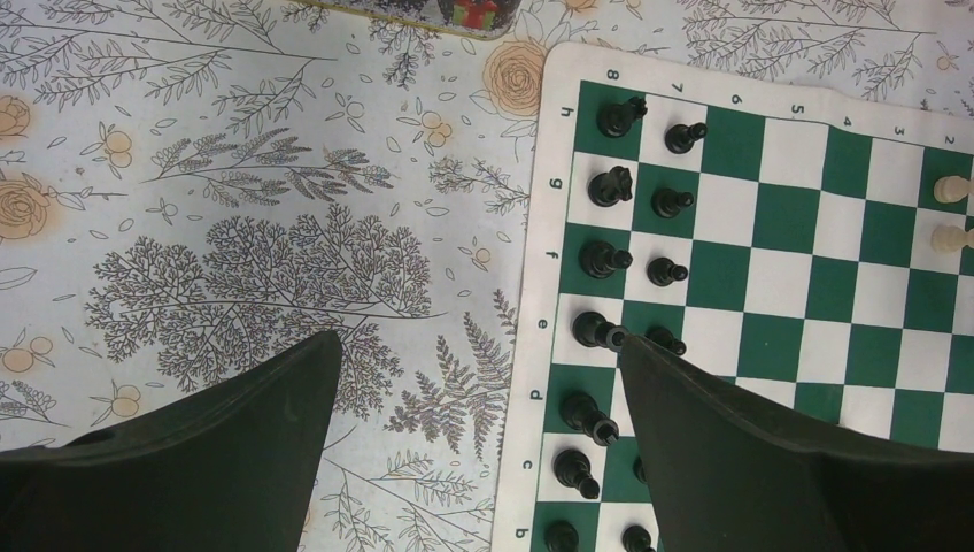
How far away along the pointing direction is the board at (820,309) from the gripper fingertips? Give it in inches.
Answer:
3.5 in
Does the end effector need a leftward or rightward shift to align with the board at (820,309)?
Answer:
Right
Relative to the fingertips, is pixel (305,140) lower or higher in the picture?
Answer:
Higher
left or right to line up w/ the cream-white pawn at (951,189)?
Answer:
Right
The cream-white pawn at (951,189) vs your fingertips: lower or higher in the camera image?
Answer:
Higher
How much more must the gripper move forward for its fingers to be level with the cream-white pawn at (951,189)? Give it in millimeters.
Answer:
147 mm
